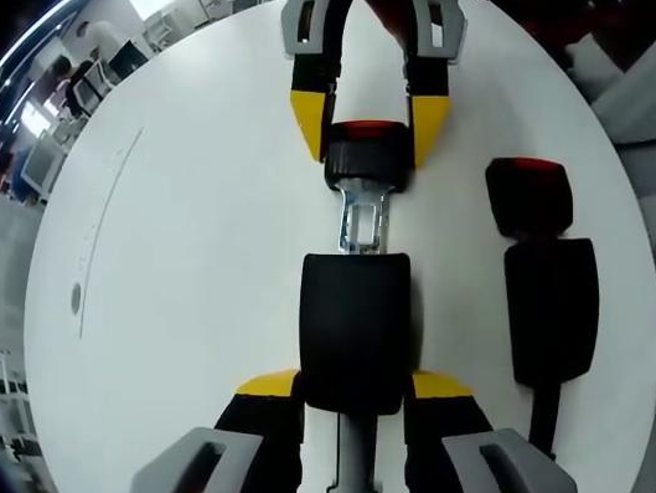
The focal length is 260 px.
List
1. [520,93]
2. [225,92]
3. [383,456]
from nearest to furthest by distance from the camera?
[383,456] < [520,93] < [225,92]

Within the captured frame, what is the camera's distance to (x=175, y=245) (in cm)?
18.7

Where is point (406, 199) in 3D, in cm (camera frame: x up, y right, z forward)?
(2.9, 4.7, 15.3)

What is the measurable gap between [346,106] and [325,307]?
16.2cm

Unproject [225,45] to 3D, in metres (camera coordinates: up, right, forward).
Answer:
(0.340, -0.187, 0.327)

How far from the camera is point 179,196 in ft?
0.673

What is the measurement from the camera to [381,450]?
10.9 centimetres

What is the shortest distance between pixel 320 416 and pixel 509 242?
0.148 meters

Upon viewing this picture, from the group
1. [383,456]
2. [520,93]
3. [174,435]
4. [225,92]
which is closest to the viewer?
[383,456]

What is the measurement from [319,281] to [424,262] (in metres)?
0.062

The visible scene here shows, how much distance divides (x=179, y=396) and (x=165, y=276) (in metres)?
0.093

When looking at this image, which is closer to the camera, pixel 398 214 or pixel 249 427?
pixel 249 427

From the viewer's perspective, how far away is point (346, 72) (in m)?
0.211

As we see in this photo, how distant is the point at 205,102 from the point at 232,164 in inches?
5.35

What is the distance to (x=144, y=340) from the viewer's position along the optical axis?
16.7 centimetres

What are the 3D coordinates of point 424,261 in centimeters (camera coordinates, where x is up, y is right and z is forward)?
(-0.8, 5.3, 13.8)

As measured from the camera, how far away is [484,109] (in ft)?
0.536

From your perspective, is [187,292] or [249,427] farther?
[187,292]

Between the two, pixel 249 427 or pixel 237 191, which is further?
pixel 237 191

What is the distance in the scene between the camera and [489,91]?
0.169m

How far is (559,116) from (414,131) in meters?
0.169

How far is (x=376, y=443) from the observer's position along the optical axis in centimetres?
11.1

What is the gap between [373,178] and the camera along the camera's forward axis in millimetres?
140
